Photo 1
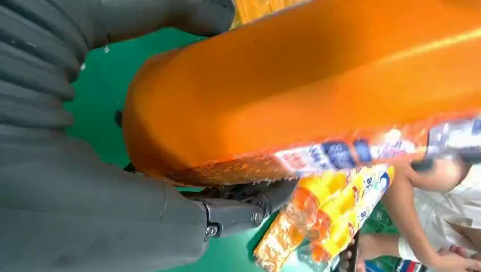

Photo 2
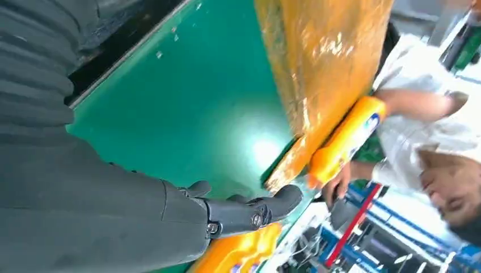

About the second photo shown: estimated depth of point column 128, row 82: 8.4 in
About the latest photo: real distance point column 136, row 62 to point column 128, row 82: 0.7 in
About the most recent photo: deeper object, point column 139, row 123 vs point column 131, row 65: Point column 139, row 123
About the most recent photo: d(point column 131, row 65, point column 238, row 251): 12.9 in
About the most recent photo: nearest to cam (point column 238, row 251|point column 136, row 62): Point column 136, row 62
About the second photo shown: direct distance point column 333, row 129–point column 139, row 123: 20.3 in
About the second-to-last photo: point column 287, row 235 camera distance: 17.7 in
